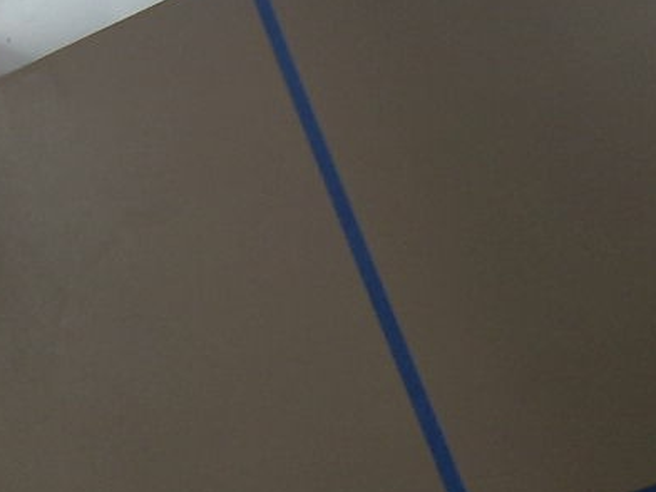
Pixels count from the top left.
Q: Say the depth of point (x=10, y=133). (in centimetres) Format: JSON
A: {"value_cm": 53.7}
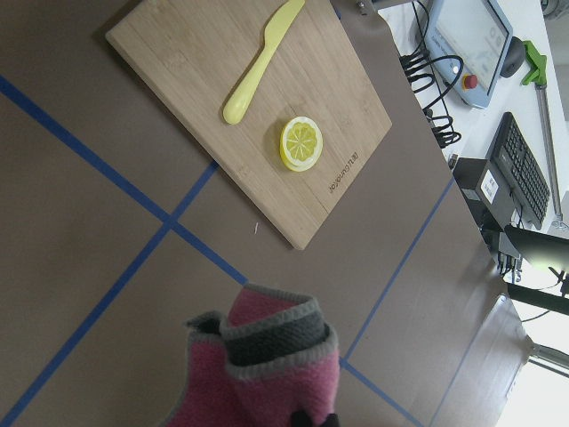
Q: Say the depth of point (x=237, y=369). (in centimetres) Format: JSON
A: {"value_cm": 15.1}
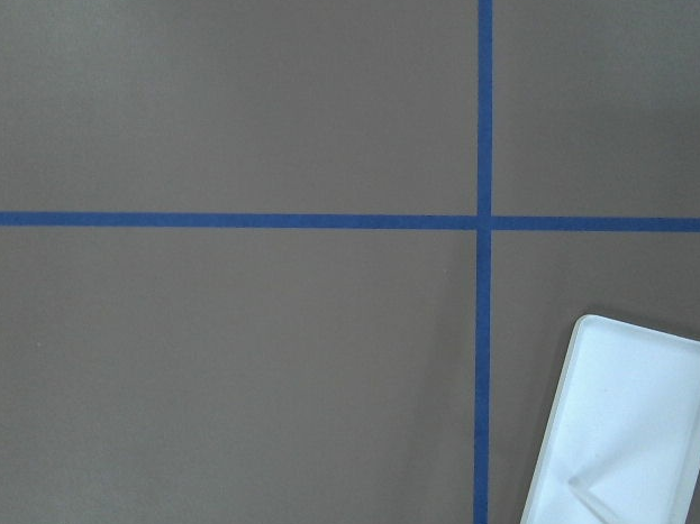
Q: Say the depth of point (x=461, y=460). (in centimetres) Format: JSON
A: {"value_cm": 36.0}
